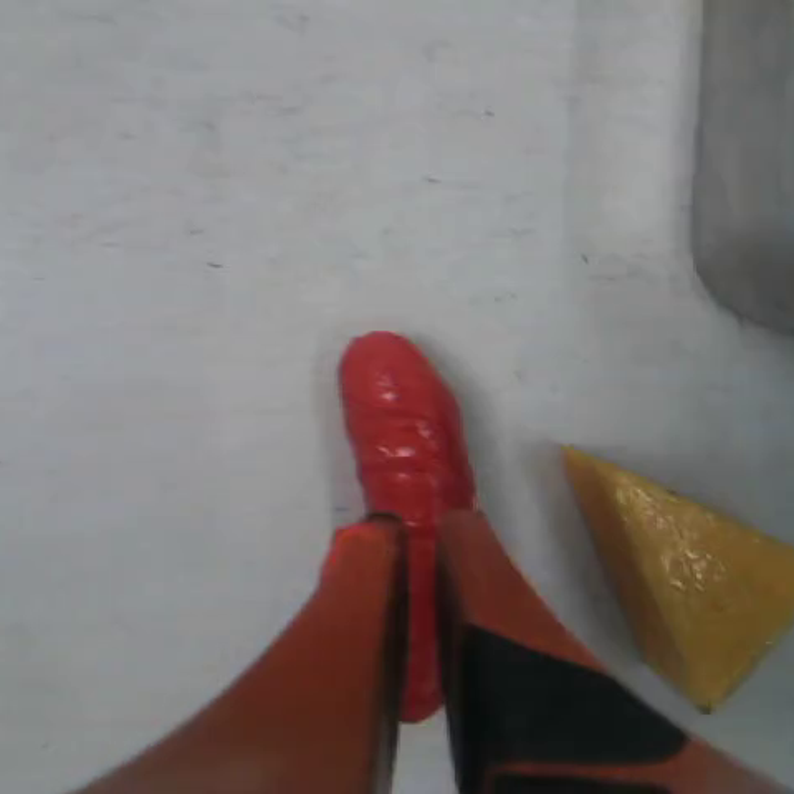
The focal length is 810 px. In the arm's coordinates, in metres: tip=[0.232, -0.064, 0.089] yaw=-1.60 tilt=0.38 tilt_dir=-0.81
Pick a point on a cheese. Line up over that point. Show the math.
Cheese: pixel (710, 588)
Spot straight below the gripper: (319, 446)
Error right in the picture ~ 0.089 m
Error up in the picture ~ -0.030 m
Picture right, in the arm's axes = (cos(yaw), sin(yaw)) = (cos(-1.60), sin(-1.60)) = (-0.029, -1.000)
Picture up, in the arm's axes = (-sin(yaw), cos(yaw)) = (1.000, -0.029)
Move = error right * picture right + error up * picture up = 0.089 * (-0.029, -1.000) + (-0.030) * (1.000, -0.029) = (-0.033, -0.088) m
New position = tip + move = (0.232, -0.064) + (-0.033, -0.088) = (0.199, -0.152) m
Length of the move = sqrt((-0.033)**2 + (-0.088)**2) = 0.094 m
Lined up already (within 0.02 m)? 0.094 >= 0.02, so no
